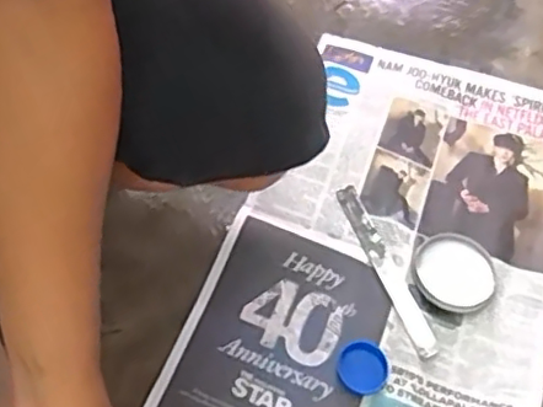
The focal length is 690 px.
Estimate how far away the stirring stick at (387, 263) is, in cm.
67.8
